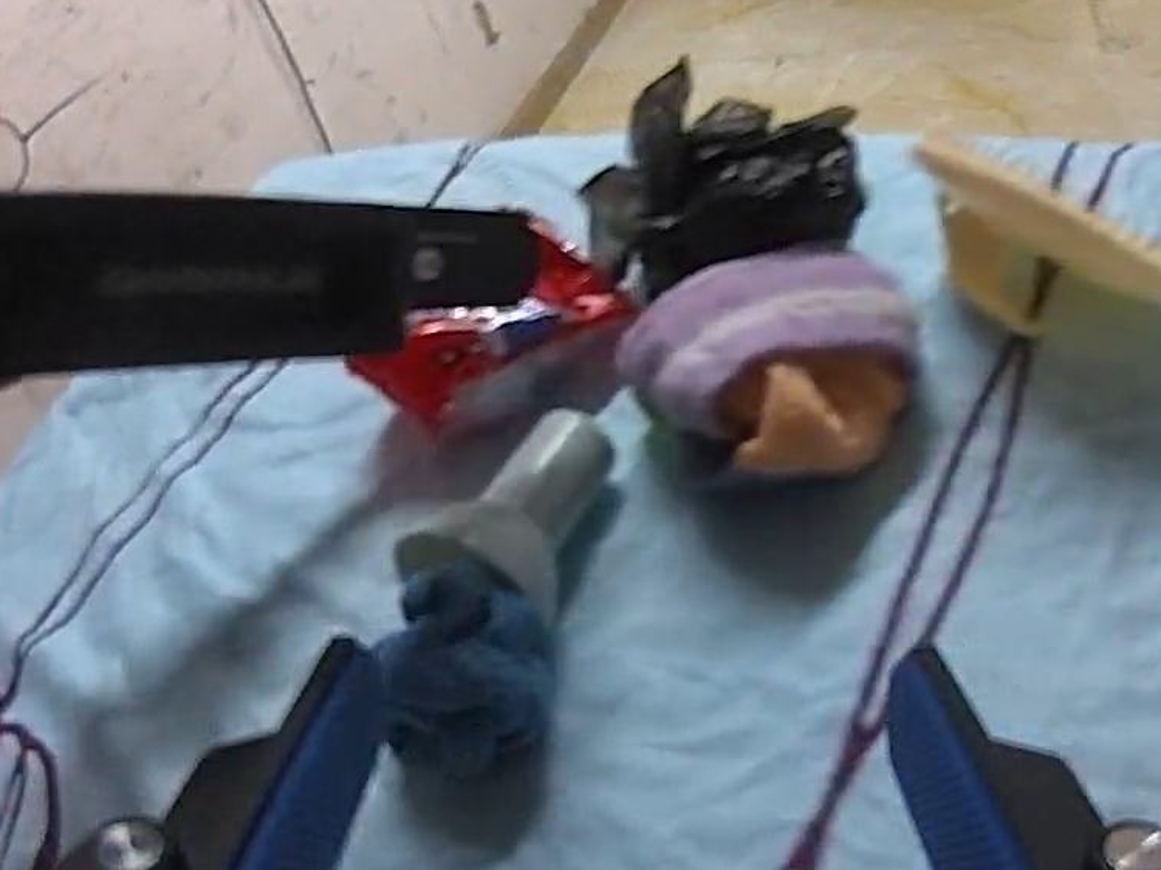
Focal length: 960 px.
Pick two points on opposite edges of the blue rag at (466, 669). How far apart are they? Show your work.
Real size: about 3.8 cm
Endpoints: (453, 563), (480, 774)
Size in pixels = sqrt((480 - 453)^2 + (774 - 563)^2) = 213 px
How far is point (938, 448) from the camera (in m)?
0.19
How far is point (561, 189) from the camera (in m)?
0.29
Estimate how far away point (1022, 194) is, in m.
0.17
